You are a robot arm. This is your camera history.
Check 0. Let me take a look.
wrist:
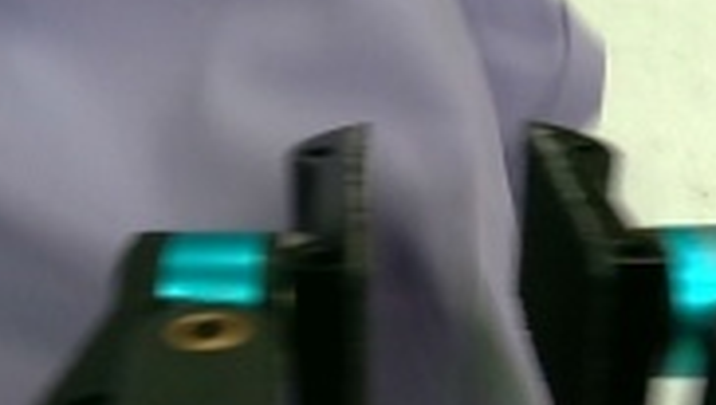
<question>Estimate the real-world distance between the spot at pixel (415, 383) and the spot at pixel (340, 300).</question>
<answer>approximately 5.0 cm</answer>
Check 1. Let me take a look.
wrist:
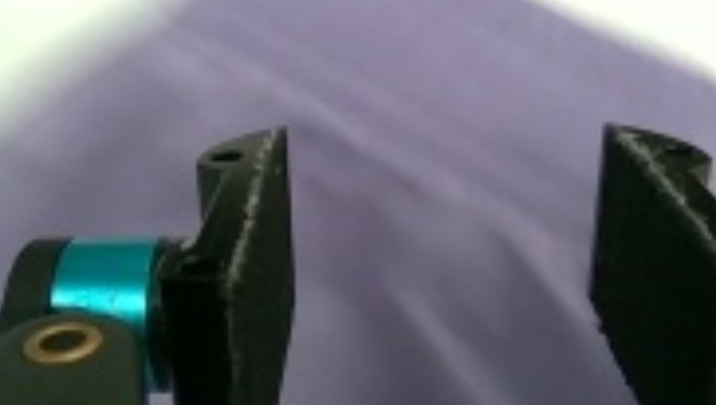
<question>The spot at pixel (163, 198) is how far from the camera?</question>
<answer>approximately 18.5 cm</answer>
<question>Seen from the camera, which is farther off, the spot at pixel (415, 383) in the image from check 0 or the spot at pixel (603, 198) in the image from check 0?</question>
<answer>the spot at pixel (415, 383) in the image from check 0</answer>
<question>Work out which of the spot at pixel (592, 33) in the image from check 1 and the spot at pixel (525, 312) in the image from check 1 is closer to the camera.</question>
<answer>the spot at pixel (525, 312) in the image from check 1</answer>
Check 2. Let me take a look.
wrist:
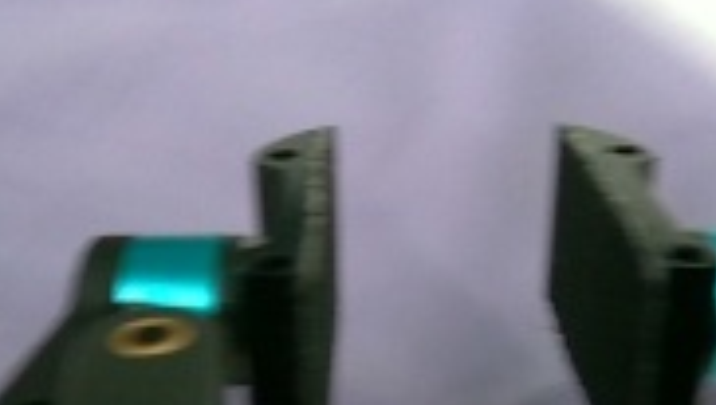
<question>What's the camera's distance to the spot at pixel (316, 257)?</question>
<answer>approximately 8.9 cm</answer>
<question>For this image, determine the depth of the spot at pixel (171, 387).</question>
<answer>approximately 6.9 cm</answer>
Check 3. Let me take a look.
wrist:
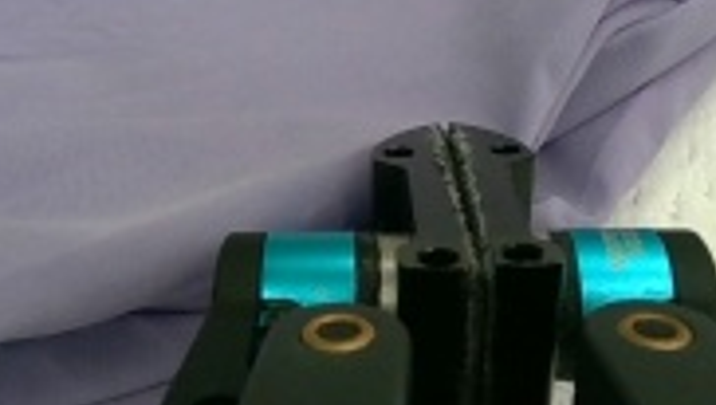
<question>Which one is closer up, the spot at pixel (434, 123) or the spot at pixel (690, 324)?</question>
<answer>the spot at pixel (690, 324)</answer>
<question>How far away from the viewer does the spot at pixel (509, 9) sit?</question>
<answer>approximately 11.4 cm</answer>
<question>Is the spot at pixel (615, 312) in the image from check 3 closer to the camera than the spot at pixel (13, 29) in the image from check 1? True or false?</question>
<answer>true</answer>
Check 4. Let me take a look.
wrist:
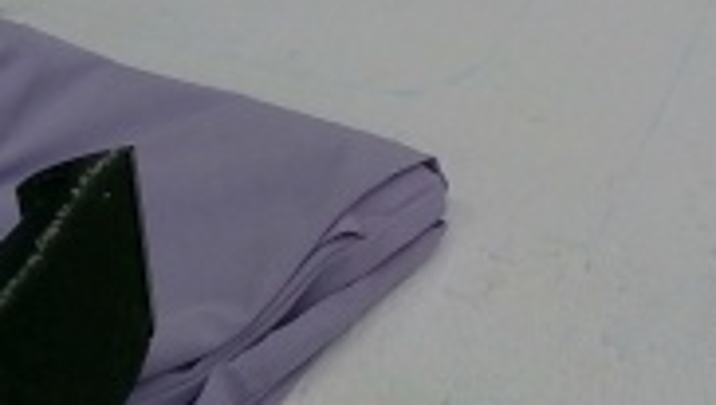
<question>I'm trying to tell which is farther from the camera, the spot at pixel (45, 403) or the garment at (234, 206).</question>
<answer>the garment at (234, 206)</answer>
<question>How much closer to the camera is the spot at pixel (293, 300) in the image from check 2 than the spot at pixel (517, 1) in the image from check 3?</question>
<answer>3.0 cm</answer>
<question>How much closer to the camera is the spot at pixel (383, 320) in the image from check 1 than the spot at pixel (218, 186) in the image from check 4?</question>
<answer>10.5 cm</answer>
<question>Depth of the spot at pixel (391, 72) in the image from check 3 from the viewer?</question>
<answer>approximately 11.4 cm</answer>
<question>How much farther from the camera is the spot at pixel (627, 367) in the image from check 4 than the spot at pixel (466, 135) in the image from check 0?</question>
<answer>6.0 cm</answer>
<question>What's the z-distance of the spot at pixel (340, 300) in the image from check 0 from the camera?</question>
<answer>approximately 8.5 cm</answer>
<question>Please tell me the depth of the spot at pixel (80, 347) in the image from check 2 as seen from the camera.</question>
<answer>approximately 7.3 cm</answer>
